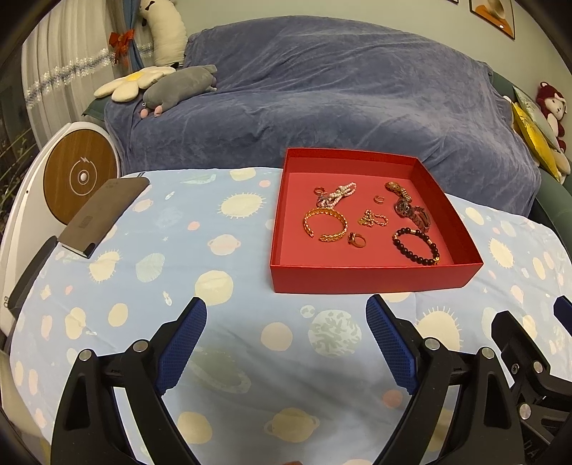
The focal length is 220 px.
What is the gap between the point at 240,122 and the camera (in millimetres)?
727

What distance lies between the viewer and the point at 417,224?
0.936 ft

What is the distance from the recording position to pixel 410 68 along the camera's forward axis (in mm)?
757

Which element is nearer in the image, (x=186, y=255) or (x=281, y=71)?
(x=186, y=255)

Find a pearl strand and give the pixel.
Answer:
(337, 193)

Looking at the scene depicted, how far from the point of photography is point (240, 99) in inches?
31.19

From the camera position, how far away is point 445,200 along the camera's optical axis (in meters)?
0.256

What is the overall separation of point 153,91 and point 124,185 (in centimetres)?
76.5

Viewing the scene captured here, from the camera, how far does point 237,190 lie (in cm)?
35.3

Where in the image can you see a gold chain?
(373,219)

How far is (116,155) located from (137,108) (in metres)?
0.263

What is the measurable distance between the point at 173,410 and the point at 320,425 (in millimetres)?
133

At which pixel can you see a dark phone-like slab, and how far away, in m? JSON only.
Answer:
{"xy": [103, 215], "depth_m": 0.307}

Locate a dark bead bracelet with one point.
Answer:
(416, 246)

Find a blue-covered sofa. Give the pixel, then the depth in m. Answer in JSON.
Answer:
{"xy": [322, 99], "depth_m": 0.734}

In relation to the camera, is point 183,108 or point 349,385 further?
point 183,108

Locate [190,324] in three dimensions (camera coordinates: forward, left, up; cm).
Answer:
(8.2, 4.1, -3.5)

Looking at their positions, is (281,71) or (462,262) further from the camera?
(281,71)

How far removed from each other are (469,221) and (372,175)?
8.09 inches

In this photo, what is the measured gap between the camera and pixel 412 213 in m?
0.295

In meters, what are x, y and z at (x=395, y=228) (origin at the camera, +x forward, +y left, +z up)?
(0.285, -0.153, 0.017)

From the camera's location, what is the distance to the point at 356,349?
0.602 ft

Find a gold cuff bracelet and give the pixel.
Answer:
(325,223)
